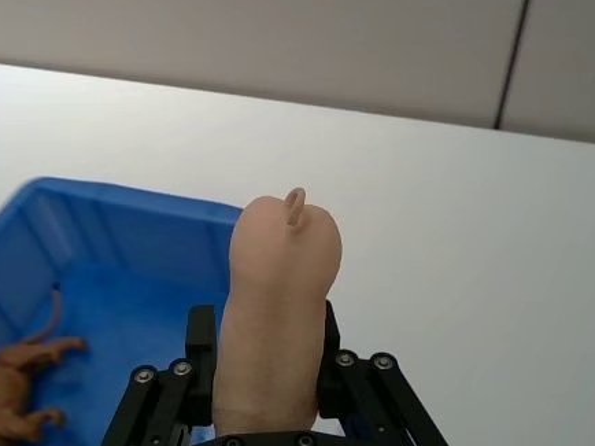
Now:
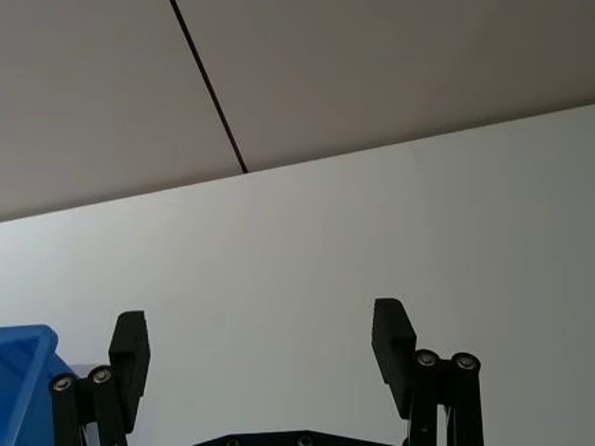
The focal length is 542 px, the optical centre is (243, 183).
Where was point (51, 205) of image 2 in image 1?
[245, 88]
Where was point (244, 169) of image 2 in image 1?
[497, 125]
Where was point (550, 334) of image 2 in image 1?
out of view
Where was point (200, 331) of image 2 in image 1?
[433, 293]
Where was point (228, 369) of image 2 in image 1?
[470, 353]
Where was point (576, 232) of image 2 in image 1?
out of view
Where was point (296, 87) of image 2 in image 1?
out of view
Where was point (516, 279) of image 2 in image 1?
out of view
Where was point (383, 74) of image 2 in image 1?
out of view
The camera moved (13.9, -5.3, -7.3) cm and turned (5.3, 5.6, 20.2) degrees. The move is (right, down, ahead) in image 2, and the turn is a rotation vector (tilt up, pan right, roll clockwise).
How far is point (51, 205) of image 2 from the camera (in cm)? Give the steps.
Match in image 1: (245, 88)
Lens distortion: small
With the camera's turn undone = (245, 88) rotated by (-5.3, -5.6, -20.2) degrees = (169, 152)
Disparity in x = 169 − 51 = 118 px
Pixels from centre = 169 − 243 = -74 px
Depth = (focal length × move right − pixels from centre × move ahead) ÷ disparity = (542 × 13.9 − (-74) × (-7.3)) ÷ 118 = (7533.8 − 540.2) ÷ 118 = 6993.6 ÷ 118 = 59.3 cm
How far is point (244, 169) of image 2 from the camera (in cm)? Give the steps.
Match in image 1: (497, 125)
Lens distortion: small
With the camera's turn undone = (497, 125) rotated by (-5.3, -5.6, -20.2) degrees = (409, 105)
Disparity in x = 409 − 244 = 165 px
Pixels from centre = 409 − 243 = 166 px
Depth = (focal length × move right − pixels from centre × move ahead) ÷ disparity = (542 × 13.9 − 166 × (-7.3)) ÷ 165 = (7533.8 − (-1211.8)) ÷ 165 = 8745.6 ÷ 165 = 53.0 cm
